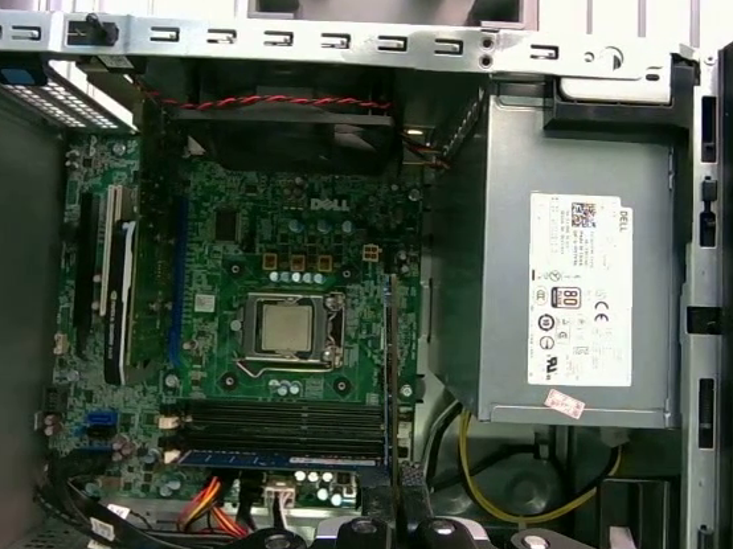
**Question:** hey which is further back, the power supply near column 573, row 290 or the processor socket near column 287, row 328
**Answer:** the processor socket

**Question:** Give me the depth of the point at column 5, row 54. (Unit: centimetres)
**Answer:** 20.8 centimetres

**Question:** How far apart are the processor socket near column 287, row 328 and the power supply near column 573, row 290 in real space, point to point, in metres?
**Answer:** 0.192 metres

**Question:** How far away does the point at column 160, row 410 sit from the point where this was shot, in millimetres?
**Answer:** 329 millimetres

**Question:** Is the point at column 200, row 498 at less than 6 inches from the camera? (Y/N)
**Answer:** N

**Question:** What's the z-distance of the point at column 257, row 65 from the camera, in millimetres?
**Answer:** 207 millimetres

